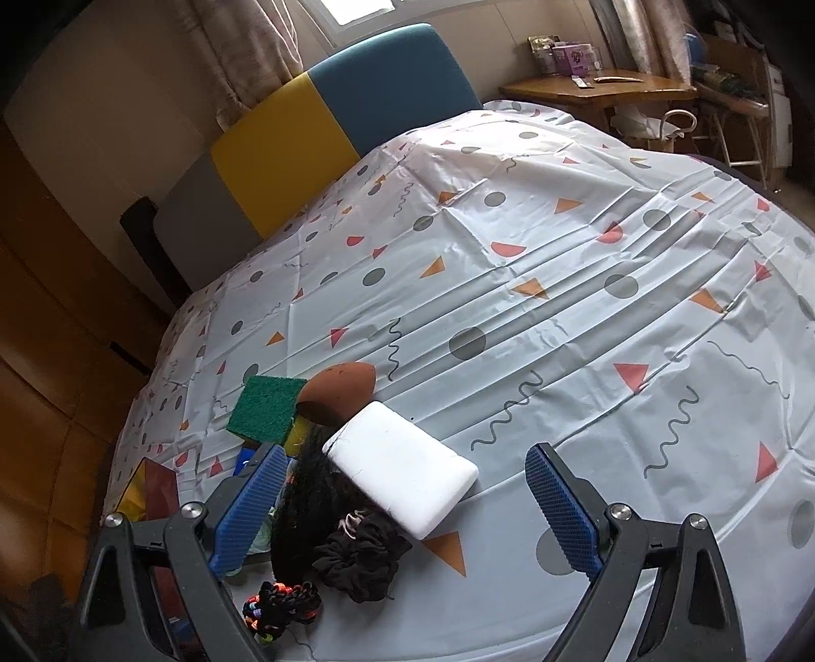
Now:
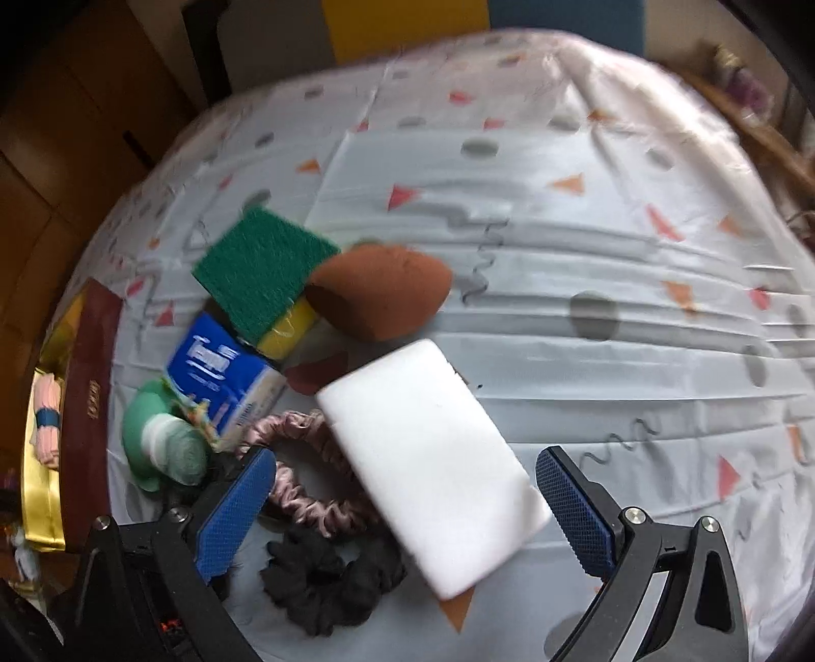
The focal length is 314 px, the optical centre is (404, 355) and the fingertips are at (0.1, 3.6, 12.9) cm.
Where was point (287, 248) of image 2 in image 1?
[279, 392]
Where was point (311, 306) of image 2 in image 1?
[306, 418]
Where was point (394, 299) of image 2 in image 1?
[341, 392]
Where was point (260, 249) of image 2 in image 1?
[263, 399]
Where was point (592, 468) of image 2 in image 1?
[501, 428]
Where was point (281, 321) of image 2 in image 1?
[291, 433]
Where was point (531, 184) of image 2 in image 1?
[409, 283]
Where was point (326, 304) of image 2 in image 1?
[311, 412]
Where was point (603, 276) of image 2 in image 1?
[468, 315]
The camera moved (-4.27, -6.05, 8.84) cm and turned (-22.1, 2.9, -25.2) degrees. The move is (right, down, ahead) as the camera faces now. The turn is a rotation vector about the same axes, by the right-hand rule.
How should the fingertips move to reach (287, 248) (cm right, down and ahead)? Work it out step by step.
Same point in image 1: (279, 392)
Lens distortion: too large to triangulate
Estimated depth ≈ 16.5 cm
Right of the camera ≈ -6.8 cm
Down from the camera ≈ -6.2 cm
From the fingertips = (right, down, depth) − fingertips = (-6.8, -6.2, 16.5) − (0.1, 3.6, 12.9) = (-6.9, -9.8, 3.6) cm
Between the fingers? no
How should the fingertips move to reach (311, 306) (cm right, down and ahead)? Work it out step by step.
Same point in image 1: (306, 418)
Lens distortion: small
Without the rotation = (306, 418) rotated by (22.1, -2.9, 25.2) degrees = (295, 245)
Disparity in y = 245 − 306 = -61 px
Pixels from centre = 245 − 355 = -110 px
Depth = (focal length × move down − pixels from centre × move ahead) ÷ disparity = (314 × (-6.05) − (-110) × 8.84) ÷ (-61) = (-1899.7 − (-972.4)) ÷ (-61) = -927.3 ÷ (-61) = 15.2 cm
Right of the camera ≈ -4.7 cm
Down from the camera ≈ -2.5 cm
From the fingertips = (right, down, depth) − fingertips = (-4.7, -2.5, 15.2) − (0.1, 3.6, 12.9) = (-4.8, -6.1, 2.3) cm
Between the fingers? no
